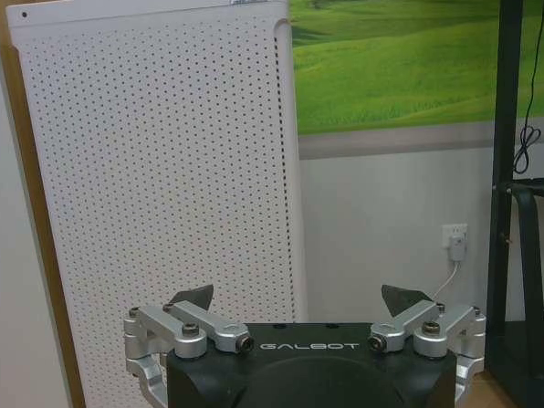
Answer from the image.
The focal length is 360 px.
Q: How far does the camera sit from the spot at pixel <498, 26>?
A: The depth is 42.7 in.
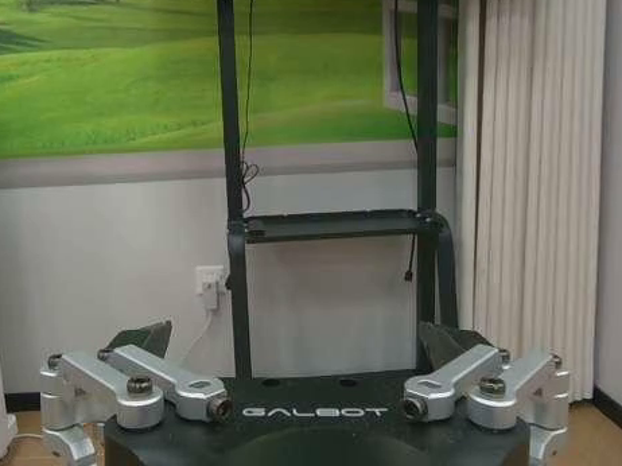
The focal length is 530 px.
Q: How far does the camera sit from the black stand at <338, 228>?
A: The depth is 50.0 in.
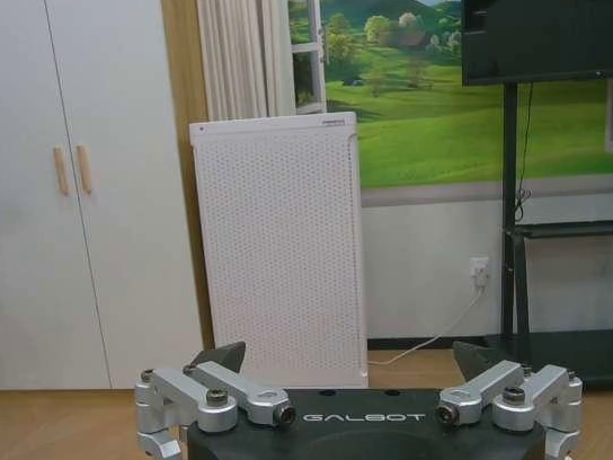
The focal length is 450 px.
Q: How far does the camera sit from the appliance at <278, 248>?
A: The depth is 60.1 in.
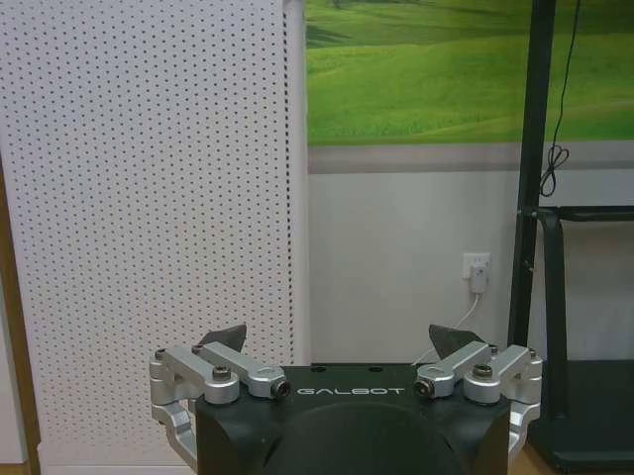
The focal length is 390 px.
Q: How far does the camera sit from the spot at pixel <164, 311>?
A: The depth is 29.3 in.
